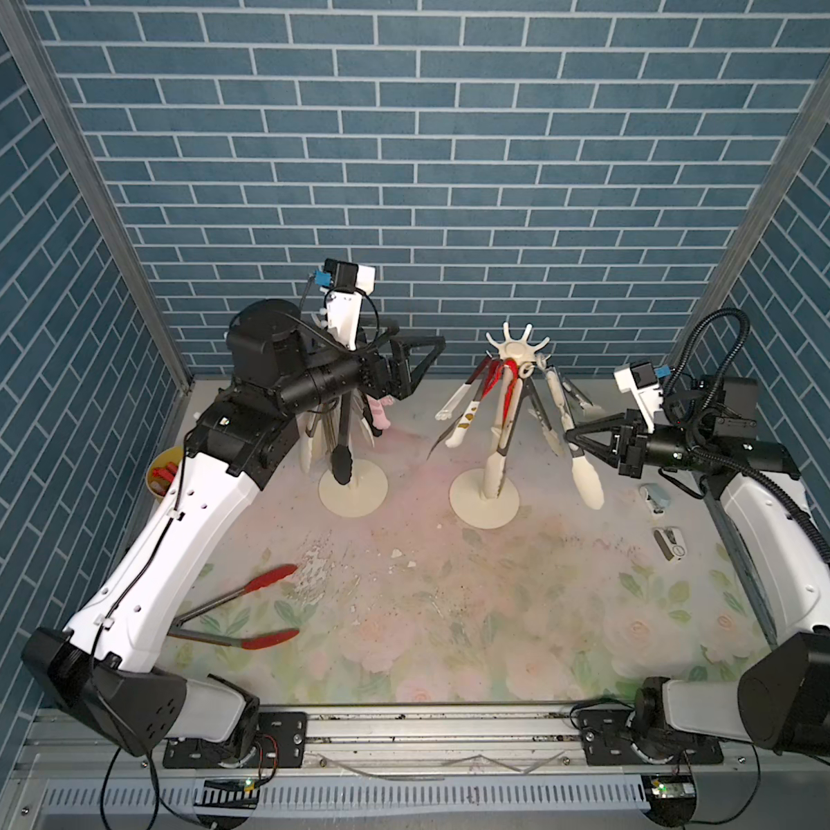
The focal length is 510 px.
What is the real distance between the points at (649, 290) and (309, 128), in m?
0.747
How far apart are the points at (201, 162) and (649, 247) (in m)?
0.850
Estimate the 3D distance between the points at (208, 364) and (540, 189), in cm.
83.9
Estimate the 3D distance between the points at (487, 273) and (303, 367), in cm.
65.4
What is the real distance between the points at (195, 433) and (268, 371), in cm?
9.1
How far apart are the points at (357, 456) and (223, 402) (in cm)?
57.6
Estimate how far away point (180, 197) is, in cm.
92.7
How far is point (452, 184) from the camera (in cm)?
91.1
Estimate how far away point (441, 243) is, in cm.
99.8
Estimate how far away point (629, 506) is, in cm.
101.7
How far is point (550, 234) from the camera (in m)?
0.985
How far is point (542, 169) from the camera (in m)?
0.892
